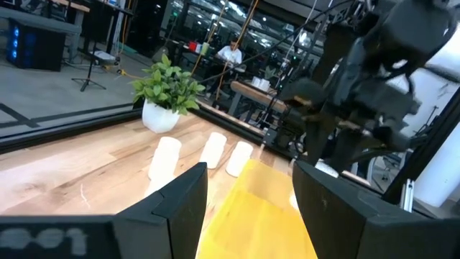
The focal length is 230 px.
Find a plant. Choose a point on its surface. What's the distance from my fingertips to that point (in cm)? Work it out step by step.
Where the fingertips would meet: pixel (253, 172), depth ≈ 11.0 cm
Plant: pixel (168, 88), depth ≈ 51.0 cm
Ahead = object depth − fingertip depth = 51.0 − 11.0 = 40.0 cm
Right of the fingertips ≈ -14.8 cm
Down from the fingertips ≈ -11.3 cm
Distance = √(ahead² + right² + down²) = √(40.0² + (-14.8)² + (-11.3)²) = 44.1 cm
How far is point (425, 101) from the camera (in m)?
3.22
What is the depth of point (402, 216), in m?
0.06
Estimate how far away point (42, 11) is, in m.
2.81
